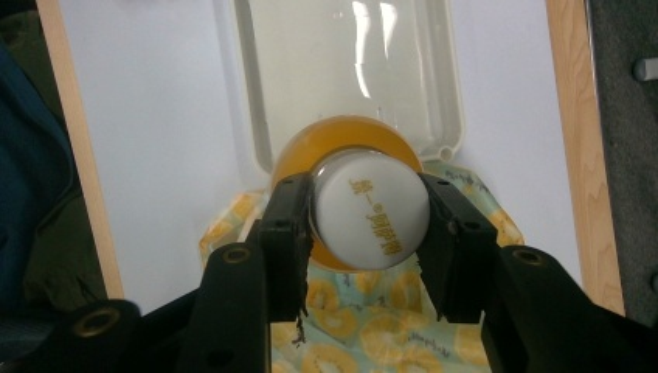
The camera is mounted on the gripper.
Edge to edge, how wide is the white cap?
Answer: Somewhere near 3.1 cm.
